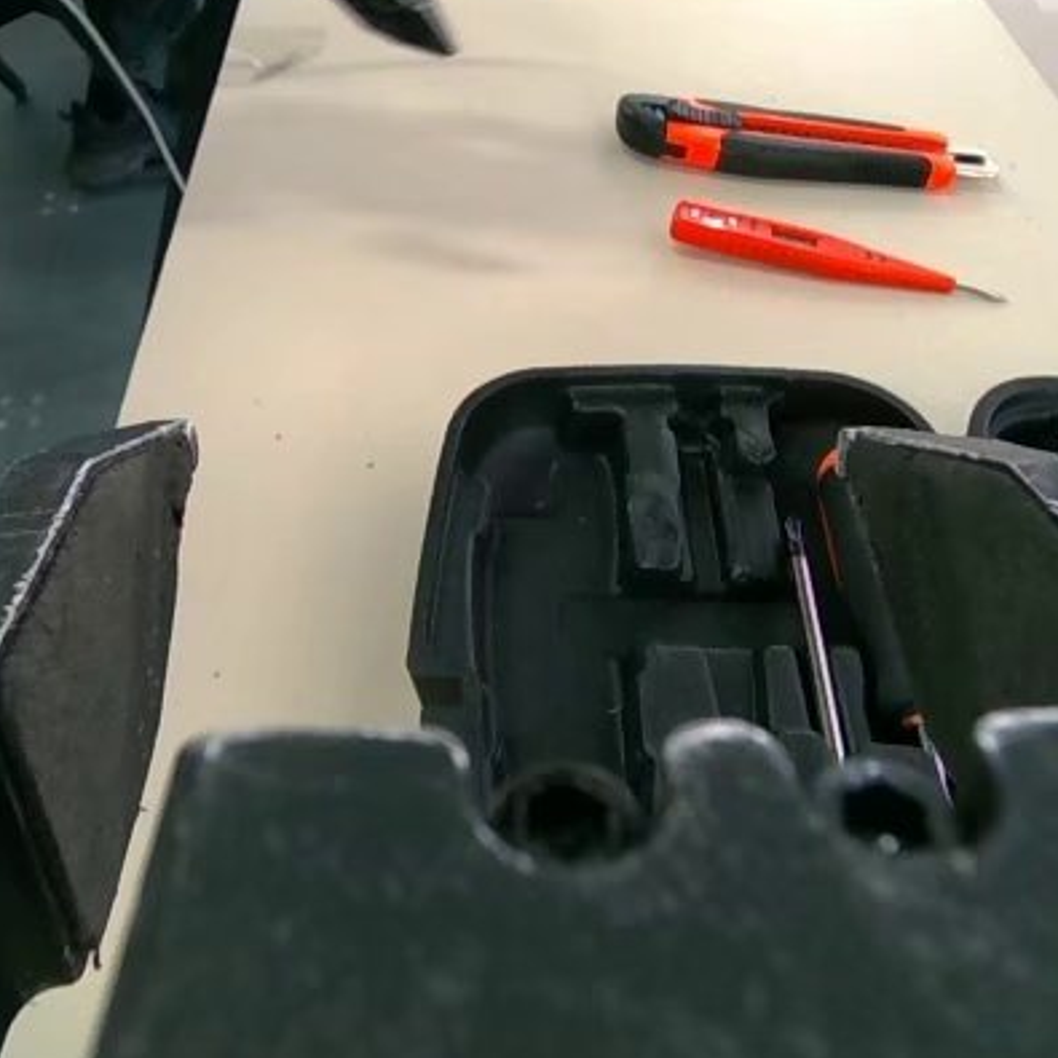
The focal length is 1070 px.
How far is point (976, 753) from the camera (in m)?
0.053
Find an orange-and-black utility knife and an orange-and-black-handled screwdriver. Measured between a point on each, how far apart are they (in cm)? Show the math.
Orange-and-black utility knife: at (735, 137), depth ~ 42.7 cm
Orange-and-black-handled screwdriver: at (745, 237), depth ~ 38.7 cm
Difference in the image plane ~ 4.7 cm
Depth difference = 42.7 - 38.7 = 4.0 cm
Straight-line distance = sqrt(difference in the image plane**2 + depth difference**2) = sqrt(4.7**2 + 4.0**2) = 6.2 cm
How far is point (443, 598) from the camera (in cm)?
25.8
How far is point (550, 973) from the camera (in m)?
0.040
